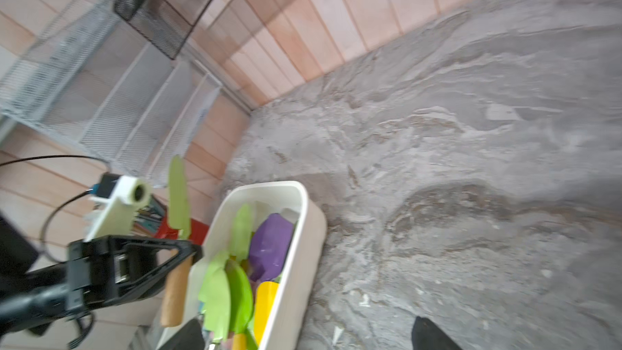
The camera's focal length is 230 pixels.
Which way, left or right, should the robot turn its wrist to bring the wooden handle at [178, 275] to the middle of the picture?
Options: right | left
Answer: left
In the camera view, is neither 'the gripper is left of the wooden handle' nor 'the wooden handle is right of the gripper' false?
Options: yes | no
Answer: no
